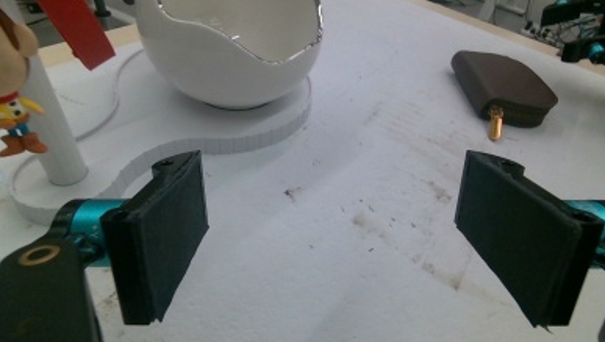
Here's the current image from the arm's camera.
**What is the distance between the camera and the pouch? In cm, please. Leave out the unit. If something is missing from the image, reply "null".**
34.0

